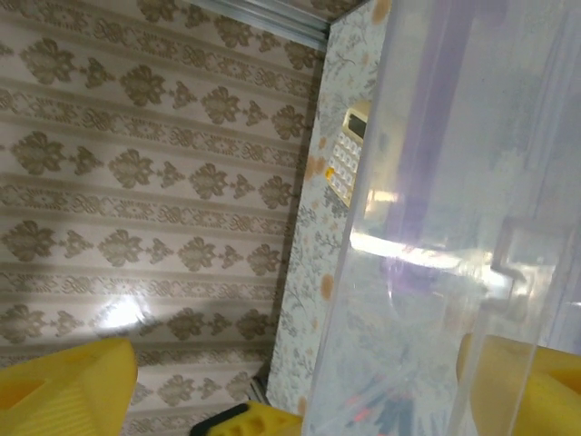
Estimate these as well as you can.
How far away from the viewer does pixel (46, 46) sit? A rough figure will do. Somewhere near 21 in.
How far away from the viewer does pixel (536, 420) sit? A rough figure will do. Somewhere near 3 in.
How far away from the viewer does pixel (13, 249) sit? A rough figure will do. Somewhere near 22 in.
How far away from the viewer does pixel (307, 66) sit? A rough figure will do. Somewhere near 28 in.
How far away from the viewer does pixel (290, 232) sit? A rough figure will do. Somewhere near 29 in.
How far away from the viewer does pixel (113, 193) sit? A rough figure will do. Somewhere near 24 in.
